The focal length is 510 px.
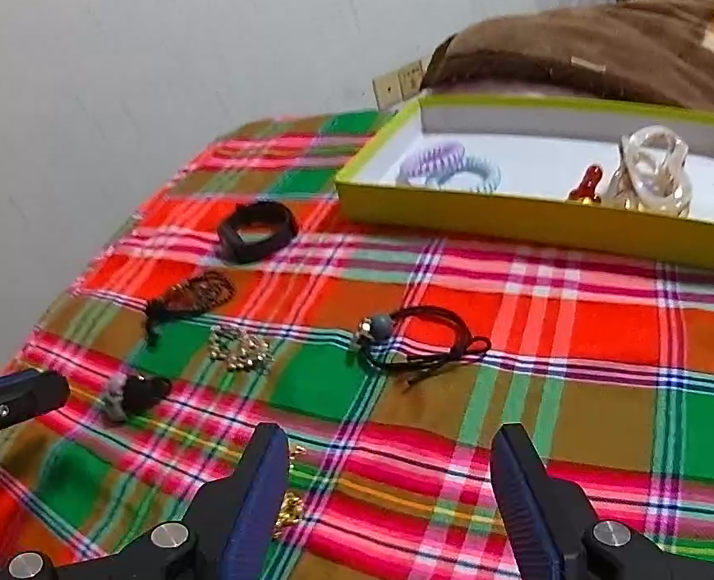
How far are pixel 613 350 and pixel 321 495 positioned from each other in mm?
149

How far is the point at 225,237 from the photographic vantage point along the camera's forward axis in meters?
0.36

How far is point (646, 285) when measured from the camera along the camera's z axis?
23.9 cm

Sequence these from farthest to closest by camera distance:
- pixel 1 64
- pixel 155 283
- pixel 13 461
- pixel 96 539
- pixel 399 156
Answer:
1. pixel 1 64
2. pixel 399 156
3. pixel 155 283
4. pixel 13 461
5. pixel 96 539

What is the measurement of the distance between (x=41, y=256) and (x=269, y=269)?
2.525 feet

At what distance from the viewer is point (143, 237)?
42.7 centimetres

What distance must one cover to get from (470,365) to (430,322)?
0.122 ft

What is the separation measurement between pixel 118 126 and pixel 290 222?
0.72m

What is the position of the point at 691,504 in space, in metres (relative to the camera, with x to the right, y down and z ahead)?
(0.128, 0.082, 0.150)

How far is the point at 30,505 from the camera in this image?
0.749 ft

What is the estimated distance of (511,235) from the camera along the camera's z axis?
0.29 metres

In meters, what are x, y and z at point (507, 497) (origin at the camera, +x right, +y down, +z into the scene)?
(0.033, 0.045, 0.101)

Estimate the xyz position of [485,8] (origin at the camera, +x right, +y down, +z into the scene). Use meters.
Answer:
(0.389, -0.886, 1.370)

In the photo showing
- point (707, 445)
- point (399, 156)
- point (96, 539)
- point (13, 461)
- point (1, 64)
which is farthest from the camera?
point (1, 64)

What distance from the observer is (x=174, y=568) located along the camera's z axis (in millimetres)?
70

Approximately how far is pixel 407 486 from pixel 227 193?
1.085ft

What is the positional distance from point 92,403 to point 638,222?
33.9cm

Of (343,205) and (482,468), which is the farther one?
(343,205)

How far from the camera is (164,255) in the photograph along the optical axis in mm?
384

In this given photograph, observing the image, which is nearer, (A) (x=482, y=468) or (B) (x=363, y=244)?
(A) (x=482, y=468)

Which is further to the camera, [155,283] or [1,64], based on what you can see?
[1,64]

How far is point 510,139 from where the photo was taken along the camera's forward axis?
0.39 m

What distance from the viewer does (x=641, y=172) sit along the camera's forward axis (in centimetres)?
25.4
